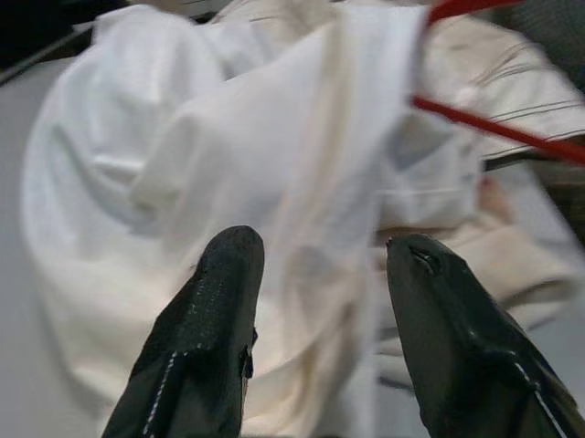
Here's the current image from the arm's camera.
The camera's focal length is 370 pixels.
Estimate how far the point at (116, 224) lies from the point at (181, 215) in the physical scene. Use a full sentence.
The actual distance between the point at (181, 215) and the point at (116, 224) is close to 1.3 in.
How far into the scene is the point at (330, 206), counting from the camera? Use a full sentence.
In camera coordinates, the point at (330, 206) has a depth of 4.7 in.
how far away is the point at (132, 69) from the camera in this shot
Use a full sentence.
The point at (132, 69) lies at roughly 6.9 in from the camera.
